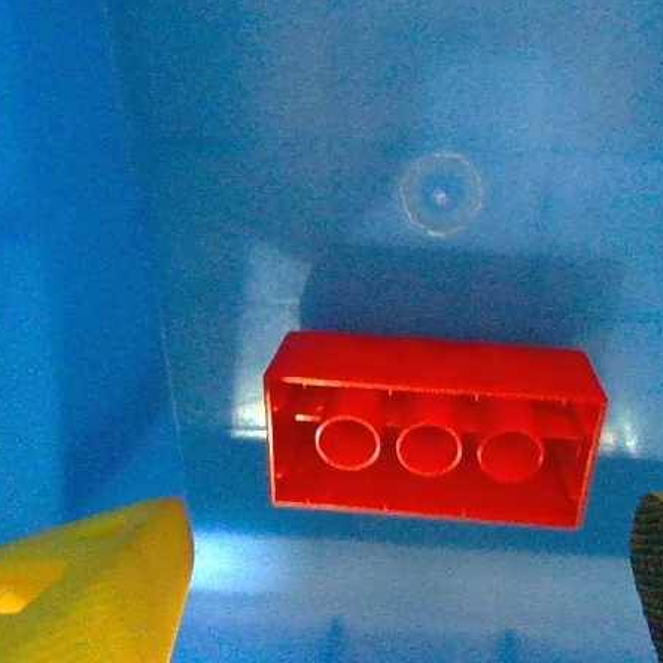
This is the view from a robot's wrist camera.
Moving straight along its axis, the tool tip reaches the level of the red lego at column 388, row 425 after 1.1 in.
